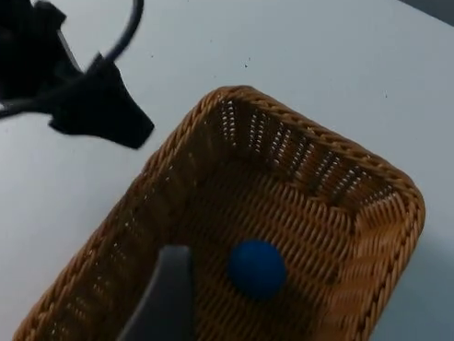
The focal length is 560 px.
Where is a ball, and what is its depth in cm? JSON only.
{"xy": [257, 267], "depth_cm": 43.4}
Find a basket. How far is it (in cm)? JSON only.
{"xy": [380, 175], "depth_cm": 45.3}
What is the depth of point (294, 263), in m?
0.475
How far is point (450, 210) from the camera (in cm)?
50.8
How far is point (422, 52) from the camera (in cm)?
60.0
